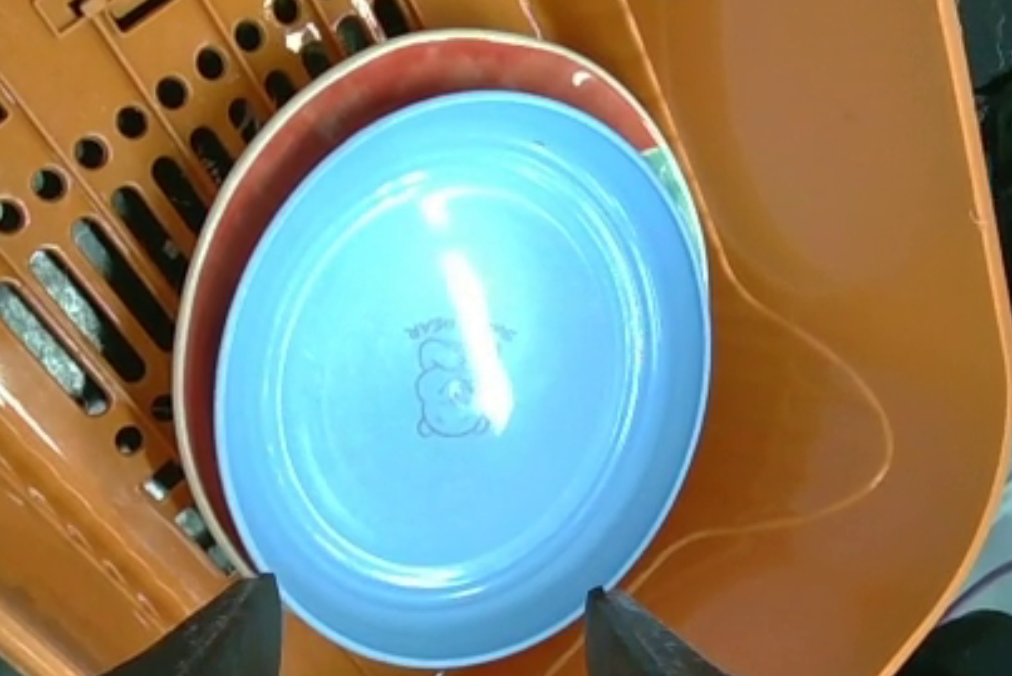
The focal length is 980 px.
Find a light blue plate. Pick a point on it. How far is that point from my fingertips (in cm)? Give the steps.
Where the fingertips would meet: pixel (438, 606), depth ≈ 14.9 cm
Light blue plate: pixel (465, 358), depth ≈ 35.6 cm
Forward = object depth - fingertip depth = 35.6 - 14.9 = 20.7 cm
Right of the fingertips ≈ 0.7 cm
Down from the fingertips ≈ -6.3 cm
Total distance = sqrt(forward^2 + right^2 + down^2) = sqrt(20.7^2 + 0.7^2 + (-6.3)^2) = 21.6 cm
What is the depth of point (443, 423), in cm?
35.8
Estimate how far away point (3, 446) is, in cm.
29.8
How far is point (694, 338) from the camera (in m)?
0.384
